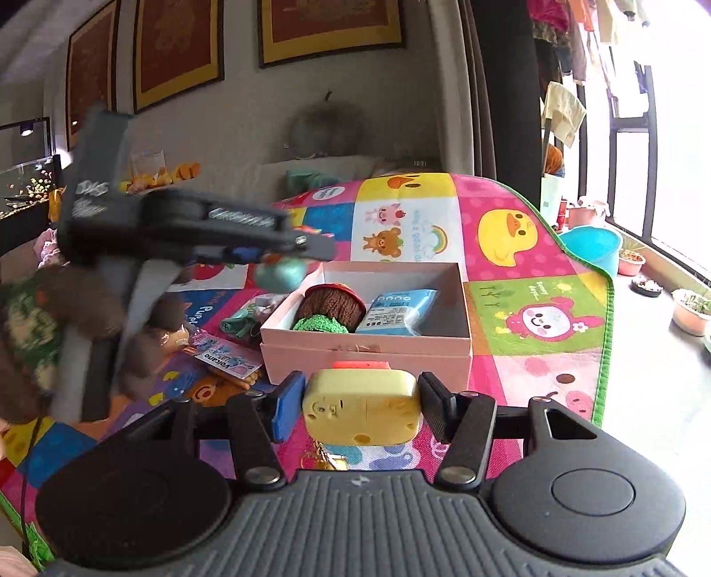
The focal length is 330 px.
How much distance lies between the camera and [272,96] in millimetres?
1326

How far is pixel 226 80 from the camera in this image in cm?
131.8

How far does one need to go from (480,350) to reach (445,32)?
3.101 feet

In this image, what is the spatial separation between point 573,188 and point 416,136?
2.808 meters

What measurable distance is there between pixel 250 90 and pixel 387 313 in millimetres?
1532

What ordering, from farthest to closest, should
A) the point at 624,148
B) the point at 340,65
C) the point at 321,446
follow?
1. the point at 624,148
2. the point at 340,65
3. the point at 321,446

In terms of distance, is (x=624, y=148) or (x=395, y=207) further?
(x=624, y=148)

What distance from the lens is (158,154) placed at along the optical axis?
5.037 ft

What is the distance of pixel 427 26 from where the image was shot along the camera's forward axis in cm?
106.4

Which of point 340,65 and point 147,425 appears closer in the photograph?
point 147,425

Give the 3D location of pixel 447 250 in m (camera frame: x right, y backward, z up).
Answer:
(0.150, -0.567, 0.087)

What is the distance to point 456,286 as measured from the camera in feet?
1.422

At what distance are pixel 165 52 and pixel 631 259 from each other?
3.411 m

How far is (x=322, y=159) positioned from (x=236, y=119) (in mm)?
590

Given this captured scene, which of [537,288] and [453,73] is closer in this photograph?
[537,288]

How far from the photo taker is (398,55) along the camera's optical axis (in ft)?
3.806

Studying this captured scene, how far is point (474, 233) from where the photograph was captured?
1.869ft

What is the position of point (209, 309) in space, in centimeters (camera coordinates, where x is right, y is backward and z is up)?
(-25.6, -51.6, -1.7)

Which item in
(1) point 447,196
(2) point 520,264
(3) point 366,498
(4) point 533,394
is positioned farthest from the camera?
(1) point 447,196

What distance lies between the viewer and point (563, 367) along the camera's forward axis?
0.315m

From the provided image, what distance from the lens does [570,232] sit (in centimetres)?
123.1

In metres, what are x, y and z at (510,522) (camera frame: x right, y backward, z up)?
(0.025, -0.043, -0.038)

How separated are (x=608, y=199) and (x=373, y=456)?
345.4cm
